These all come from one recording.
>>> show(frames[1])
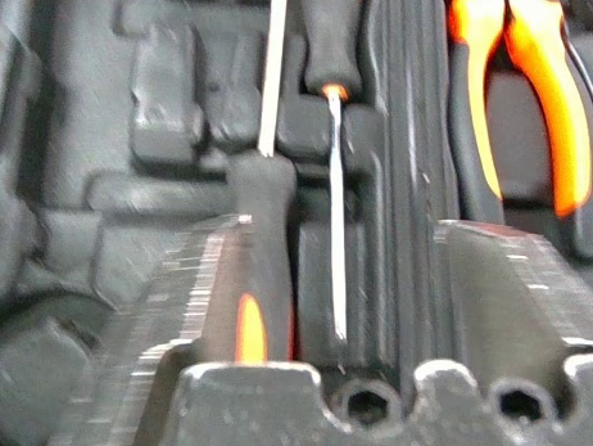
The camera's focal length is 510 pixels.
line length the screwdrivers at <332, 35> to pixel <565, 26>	88 mm.
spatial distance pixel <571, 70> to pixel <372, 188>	85 mm.
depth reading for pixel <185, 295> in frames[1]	71 mm.
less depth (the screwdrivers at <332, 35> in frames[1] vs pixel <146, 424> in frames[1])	Pixel <146, 424> in frames[1].
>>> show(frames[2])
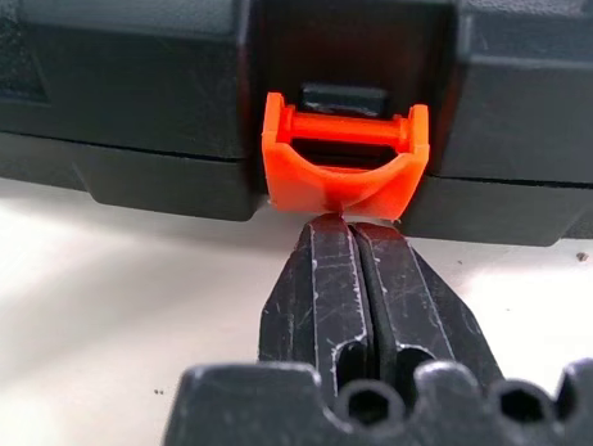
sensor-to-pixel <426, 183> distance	91 mm.
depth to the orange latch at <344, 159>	83 mm.
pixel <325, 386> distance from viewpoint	57 mm.
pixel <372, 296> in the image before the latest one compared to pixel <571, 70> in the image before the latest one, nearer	Pixel <372, 296> in the image before the latest one.
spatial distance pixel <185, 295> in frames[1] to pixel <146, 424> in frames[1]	17 mm.
